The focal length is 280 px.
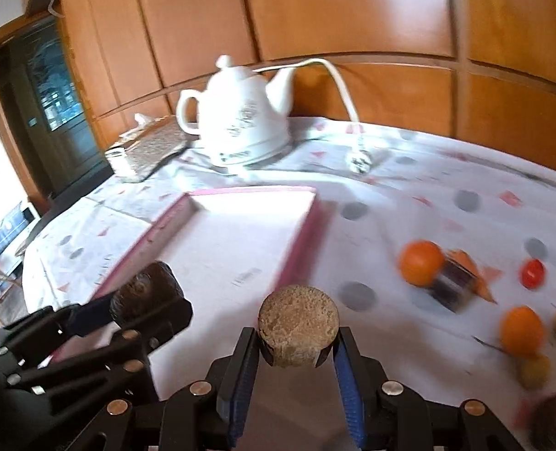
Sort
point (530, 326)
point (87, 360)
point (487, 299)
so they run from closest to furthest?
point (87, 360), point (530, 326), point (487, 299)

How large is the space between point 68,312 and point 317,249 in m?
0.213

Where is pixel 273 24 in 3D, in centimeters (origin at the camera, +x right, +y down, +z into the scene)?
(-1.5, -38.9, 43.9)

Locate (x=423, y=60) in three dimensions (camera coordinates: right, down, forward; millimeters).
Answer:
(216, -265, 340)

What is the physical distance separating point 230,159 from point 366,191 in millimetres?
238

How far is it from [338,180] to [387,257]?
12.9cm

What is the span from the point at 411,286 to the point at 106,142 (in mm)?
1480

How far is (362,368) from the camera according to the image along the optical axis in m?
0.081

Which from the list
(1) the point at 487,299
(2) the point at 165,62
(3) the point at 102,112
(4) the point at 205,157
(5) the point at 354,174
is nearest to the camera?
(1) the point at 487,299

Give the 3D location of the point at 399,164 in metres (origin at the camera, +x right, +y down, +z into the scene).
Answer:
(0.173, -0.093, 0.377)

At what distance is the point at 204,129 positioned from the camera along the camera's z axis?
1.455ft

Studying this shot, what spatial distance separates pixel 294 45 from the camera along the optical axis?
1.470 feet

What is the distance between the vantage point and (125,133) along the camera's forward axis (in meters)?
0.561

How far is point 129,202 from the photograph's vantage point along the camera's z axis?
0.493m

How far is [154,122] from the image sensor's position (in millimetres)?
591

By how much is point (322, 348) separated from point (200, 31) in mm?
702

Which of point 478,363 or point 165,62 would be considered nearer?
point 478,363

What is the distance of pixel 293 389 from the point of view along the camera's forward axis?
6.38 inches

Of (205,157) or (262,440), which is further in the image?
(205,157)

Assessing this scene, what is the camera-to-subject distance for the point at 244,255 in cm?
27.9

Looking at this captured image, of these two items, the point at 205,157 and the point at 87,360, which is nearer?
the point at 87,360

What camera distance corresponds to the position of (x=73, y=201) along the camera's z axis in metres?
0.643

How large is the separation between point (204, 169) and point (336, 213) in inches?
11.75
